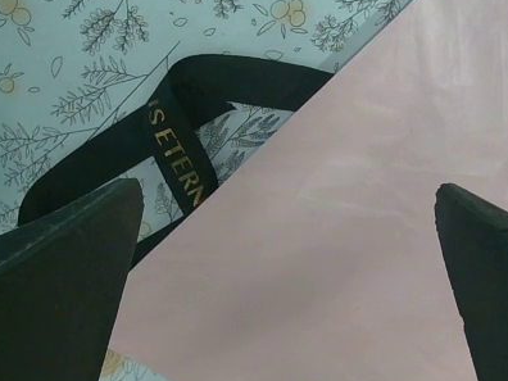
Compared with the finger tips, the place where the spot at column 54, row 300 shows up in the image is lower.
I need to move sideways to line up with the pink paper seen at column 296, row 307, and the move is 0.4 centimeters right.
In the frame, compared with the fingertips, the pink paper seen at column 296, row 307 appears lower.
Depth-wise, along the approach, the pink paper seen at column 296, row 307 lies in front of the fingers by 2.5 centimeters.
